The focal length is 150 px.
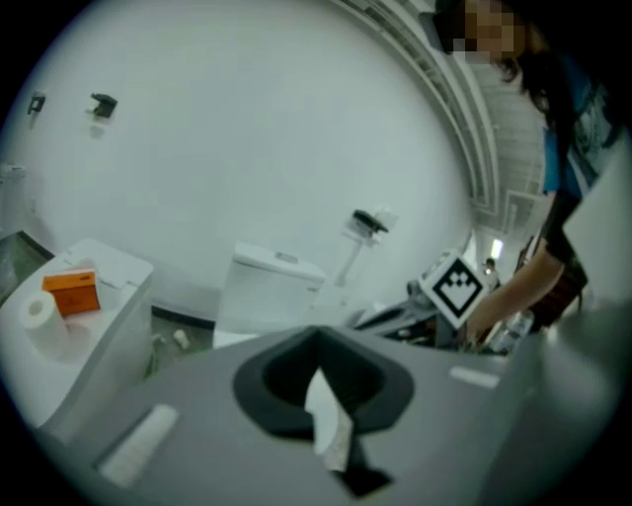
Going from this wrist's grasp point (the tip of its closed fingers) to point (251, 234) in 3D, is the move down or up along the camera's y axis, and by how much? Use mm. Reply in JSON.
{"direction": "up", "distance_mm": 146}

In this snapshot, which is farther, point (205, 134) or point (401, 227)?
point (401, 227)

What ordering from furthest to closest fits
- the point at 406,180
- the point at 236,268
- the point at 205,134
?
the point at 406,180, the point at 205,134, the point at 236,268

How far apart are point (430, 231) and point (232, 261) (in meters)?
1.889

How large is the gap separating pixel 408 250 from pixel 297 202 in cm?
121.0

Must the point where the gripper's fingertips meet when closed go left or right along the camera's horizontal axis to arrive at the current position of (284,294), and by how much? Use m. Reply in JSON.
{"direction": "left", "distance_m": 0.128}

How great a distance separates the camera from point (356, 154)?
81.0 centimetres

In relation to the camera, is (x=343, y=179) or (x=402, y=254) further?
(x=402, y=254)

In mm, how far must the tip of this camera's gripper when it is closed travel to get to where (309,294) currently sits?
483

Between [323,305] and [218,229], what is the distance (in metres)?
0.877

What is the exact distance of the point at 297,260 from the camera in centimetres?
57.8

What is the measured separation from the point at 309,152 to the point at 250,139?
305mm

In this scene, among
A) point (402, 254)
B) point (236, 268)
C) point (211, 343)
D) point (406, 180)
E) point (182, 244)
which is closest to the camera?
point (236, 268)

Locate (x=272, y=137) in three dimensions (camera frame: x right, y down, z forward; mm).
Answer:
(-224, -560, 603)

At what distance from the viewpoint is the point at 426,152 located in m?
1.060

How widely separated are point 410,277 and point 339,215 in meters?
1.282

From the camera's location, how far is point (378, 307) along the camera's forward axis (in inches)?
45.45

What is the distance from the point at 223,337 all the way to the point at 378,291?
1.322 m

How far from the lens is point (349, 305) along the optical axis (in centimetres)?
124.7

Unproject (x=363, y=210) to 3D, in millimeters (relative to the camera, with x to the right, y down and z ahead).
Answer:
(312, -290, 969)

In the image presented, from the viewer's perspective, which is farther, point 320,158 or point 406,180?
point 406,180

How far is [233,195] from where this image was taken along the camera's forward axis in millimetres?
629

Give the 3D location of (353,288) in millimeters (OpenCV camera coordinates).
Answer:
(285, 291, 1181)

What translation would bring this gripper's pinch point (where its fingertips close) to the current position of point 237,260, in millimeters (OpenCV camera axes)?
(-245, -30, 296)

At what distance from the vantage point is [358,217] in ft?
3.153

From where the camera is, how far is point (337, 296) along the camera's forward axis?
1142 mm

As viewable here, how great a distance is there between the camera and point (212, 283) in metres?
0.712
